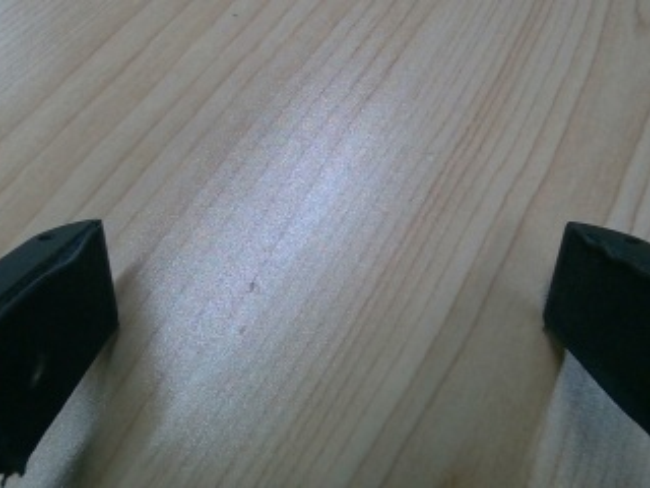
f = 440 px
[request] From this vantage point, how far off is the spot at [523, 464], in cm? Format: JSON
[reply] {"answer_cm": 8.8}
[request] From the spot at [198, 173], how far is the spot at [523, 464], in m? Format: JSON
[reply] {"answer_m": 0.095}
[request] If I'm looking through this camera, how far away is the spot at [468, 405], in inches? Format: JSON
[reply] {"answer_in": 3.6}
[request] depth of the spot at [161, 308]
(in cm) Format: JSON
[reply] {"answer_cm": 9.5}
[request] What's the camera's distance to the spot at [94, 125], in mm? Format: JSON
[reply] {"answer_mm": 112}
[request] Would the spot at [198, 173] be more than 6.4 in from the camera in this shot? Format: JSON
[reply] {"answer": false}
